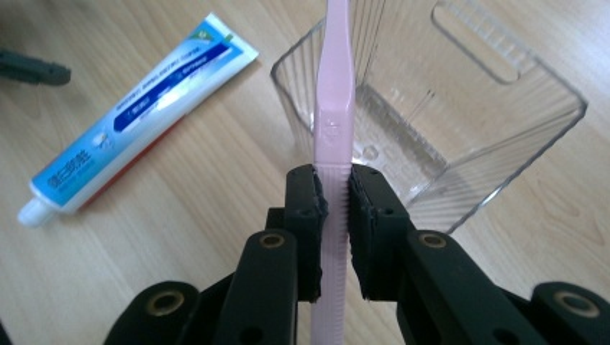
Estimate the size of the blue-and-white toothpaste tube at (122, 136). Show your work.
True span: about 20.9 cm
Opposite edges: (29, 224), (233, 35)
Span in the image = sqrt((233 - 29)^2 + (224 - 35)^2) = 278 px
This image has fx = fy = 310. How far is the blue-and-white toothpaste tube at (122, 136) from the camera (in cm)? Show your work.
Depth = focal length * true span / span in the image = 310 * 20.9 / 278 = 23.3 cm
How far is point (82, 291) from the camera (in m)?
0.233
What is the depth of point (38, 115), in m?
0.264
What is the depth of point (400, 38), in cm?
19.2
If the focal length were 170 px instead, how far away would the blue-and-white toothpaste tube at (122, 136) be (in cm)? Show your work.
Depth = focal length * true span / span in the image = 170 * 20.9 / 278 = 12.8 cm
